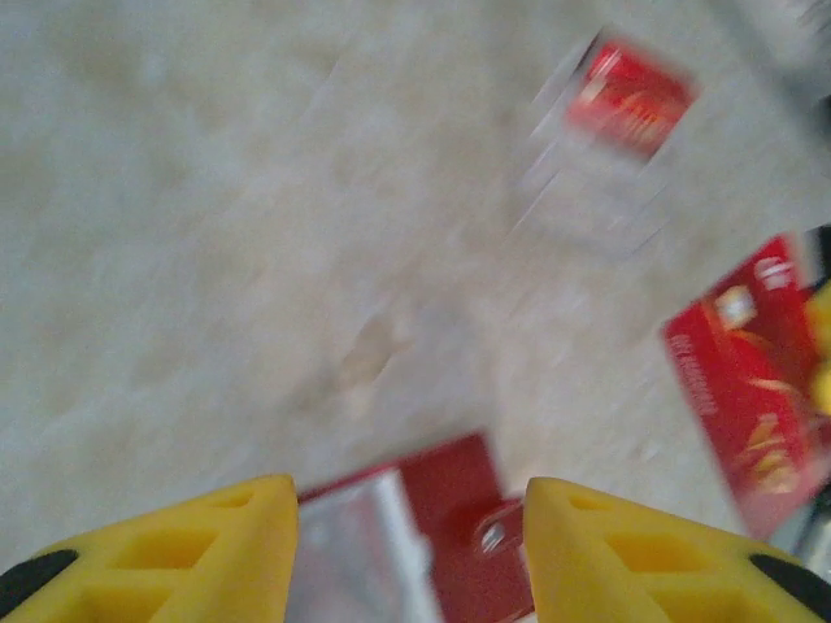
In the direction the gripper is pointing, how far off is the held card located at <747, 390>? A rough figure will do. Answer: about 5cm
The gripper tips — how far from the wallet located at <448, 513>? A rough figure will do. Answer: about 20cm
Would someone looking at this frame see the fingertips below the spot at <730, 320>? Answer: yes
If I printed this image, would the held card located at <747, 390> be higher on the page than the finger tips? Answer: yes
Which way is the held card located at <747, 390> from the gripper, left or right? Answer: right
